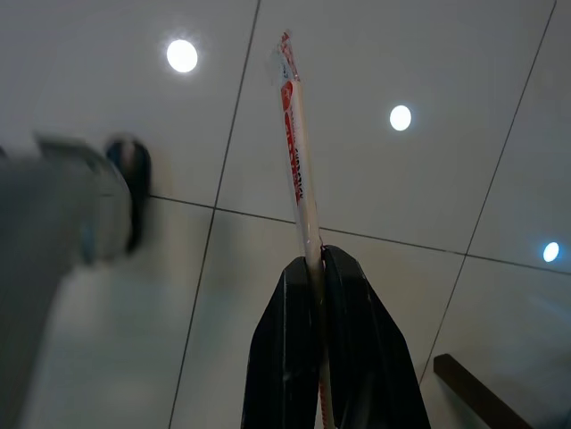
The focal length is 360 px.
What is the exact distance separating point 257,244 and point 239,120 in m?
0.23

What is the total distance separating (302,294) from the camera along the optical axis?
8.2cm

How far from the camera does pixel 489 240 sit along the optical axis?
0.85 meters

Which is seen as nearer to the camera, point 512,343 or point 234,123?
point 234,123

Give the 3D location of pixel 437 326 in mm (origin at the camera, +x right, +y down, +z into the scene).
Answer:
(350, 269, 832)

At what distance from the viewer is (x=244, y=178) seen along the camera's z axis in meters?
0.67

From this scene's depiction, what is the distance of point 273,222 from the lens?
69.1 cm

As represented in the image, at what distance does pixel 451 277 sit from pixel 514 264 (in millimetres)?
180

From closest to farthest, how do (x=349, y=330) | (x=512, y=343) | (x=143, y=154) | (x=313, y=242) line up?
(x=349, y=330) → (x=313, y=242) → (x=143, y=154) → (x=512, y=343)

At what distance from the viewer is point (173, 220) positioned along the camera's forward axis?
0.65 metres

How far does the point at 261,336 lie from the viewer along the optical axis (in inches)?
3.02

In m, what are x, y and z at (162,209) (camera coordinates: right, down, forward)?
(-0.219, -0.001, 0.643)

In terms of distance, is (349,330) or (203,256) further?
(203,256)

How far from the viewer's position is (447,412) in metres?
0.88

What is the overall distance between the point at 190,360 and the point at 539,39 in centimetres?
103.8

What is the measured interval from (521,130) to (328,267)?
94.6cm

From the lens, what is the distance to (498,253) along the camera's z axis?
2.815ft
